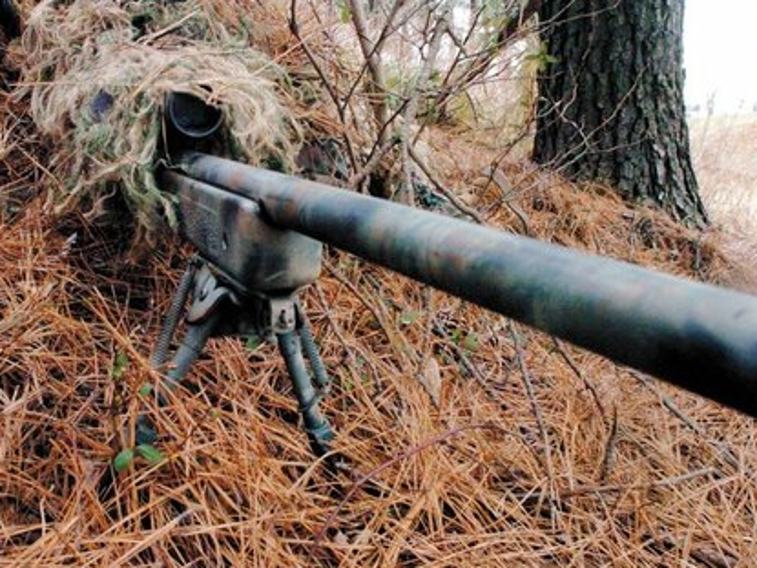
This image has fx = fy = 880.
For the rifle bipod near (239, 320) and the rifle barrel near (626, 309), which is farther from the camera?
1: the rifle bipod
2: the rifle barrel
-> 1
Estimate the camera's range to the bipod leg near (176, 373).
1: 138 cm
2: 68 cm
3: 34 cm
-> 2
